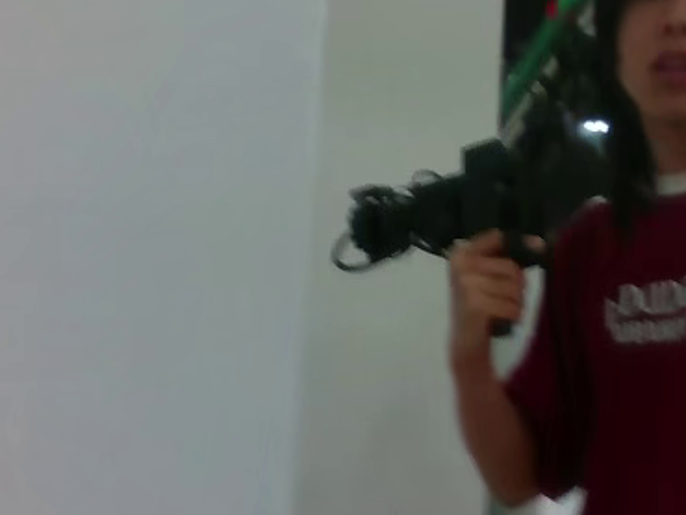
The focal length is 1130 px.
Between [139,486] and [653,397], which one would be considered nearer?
[139,486]

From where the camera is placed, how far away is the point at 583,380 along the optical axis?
1.196 m

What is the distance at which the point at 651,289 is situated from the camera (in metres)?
1.134

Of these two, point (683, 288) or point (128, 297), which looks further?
point (683, 288)

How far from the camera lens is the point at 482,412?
45.34 inches

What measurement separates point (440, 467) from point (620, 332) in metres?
0.719

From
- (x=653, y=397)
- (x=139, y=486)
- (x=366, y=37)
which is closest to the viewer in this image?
(x=139, y=486)

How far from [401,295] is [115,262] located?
44.08 inches

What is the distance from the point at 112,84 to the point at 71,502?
288mm

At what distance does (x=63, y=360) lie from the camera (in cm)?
76.0

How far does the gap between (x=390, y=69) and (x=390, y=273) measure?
0.389 meters

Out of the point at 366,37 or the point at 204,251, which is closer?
the point at 204,251

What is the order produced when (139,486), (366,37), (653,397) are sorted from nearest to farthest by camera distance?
(139,486) < (653,397) < (366,37)

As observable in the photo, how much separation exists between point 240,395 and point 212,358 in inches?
1.24

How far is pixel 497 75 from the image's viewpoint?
79.59 inches

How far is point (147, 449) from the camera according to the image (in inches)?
29.72

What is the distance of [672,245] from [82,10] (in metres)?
0.625

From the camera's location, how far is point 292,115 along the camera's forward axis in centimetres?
82.3

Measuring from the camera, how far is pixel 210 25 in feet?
2.718

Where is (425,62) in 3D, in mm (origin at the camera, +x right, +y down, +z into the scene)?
(148, -351, 2019)

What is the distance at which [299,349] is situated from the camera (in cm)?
78.7

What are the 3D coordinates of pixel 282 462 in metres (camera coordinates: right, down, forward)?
(-0.041, 0.139, 0.768)

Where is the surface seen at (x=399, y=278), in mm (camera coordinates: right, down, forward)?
(94, 36, 1872)
